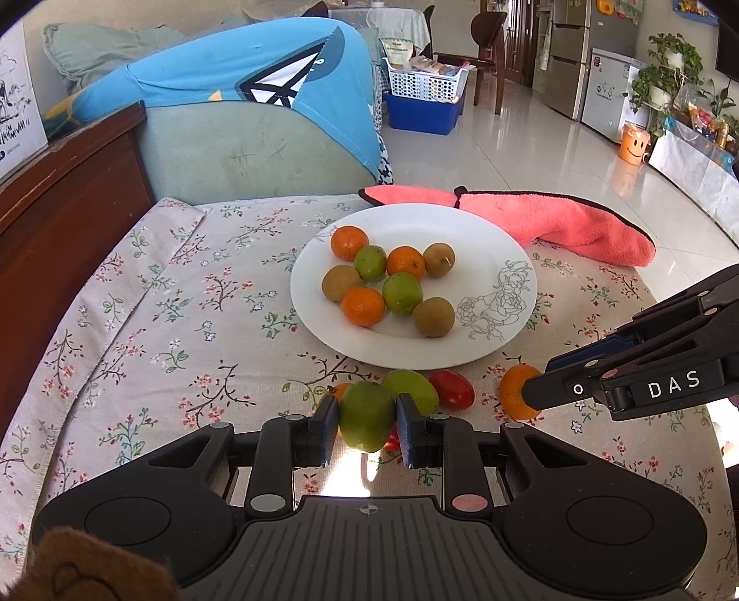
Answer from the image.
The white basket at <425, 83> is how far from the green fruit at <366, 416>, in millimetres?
about 1762 mm
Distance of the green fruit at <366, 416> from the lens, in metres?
about 0.139 m
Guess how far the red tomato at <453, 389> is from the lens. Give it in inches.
about 7.9 in
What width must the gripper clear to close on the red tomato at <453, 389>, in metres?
about 0.021 m
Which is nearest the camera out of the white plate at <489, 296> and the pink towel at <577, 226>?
the white plate
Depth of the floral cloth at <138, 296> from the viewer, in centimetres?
about 29.6 cm
